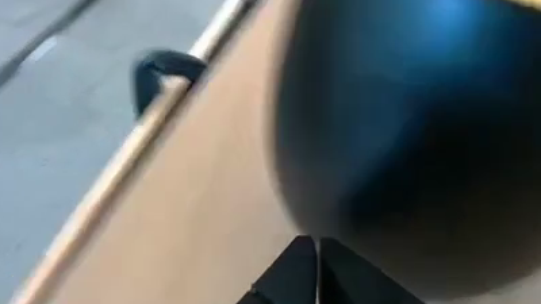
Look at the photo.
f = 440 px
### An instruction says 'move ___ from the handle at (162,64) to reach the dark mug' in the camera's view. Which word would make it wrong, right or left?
left

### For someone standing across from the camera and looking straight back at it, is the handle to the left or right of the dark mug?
right

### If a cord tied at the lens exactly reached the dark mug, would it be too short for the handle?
yes

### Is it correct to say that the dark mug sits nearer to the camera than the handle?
yes

